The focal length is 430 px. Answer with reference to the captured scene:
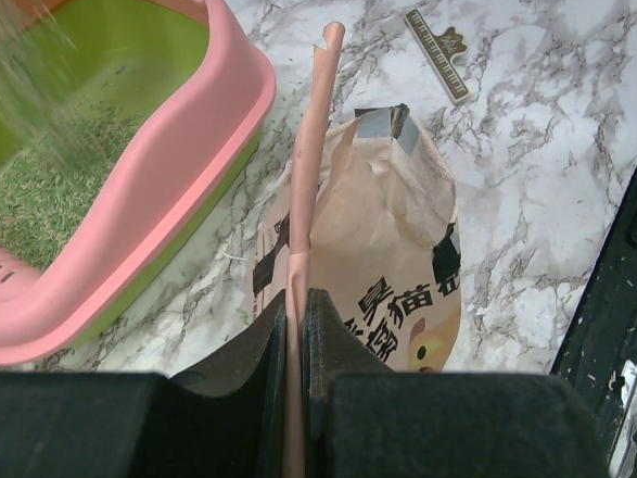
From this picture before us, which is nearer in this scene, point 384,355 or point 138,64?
point 384,355

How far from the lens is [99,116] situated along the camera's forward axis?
48.7cm

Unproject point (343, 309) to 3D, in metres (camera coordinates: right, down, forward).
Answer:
(0.011, 0.031, 0.190)

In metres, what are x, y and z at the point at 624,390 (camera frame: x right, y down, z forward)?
(0.262, 0.130, 0.356)

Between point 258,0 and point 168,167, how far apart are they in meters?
0.351

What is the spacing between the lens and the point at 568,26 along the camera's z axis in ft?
1.722

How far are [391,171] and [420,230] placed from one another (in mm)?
32

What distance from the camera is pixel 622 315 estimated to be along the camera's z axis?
1.254ft

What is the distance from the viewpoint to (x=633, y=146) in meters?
0.453

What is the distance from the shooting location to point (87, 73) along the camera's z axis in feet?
1.648

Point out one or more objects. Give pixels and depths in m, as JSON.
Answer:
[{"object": "thin pink strip", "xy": [302, 218], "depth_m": 0.131}]

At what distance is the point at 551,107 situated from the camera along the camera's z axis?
47.7 centimetres

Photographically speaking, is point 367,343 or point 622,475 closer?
point 367,343

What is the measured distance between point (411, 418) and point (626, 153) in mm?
540

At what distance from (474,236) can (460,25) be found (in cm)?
28.9

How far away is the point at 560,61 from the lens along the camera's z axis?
503mm

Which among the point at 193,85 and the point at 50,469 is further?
the point at 193,85

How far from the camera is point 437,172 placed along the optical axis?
0.208 m
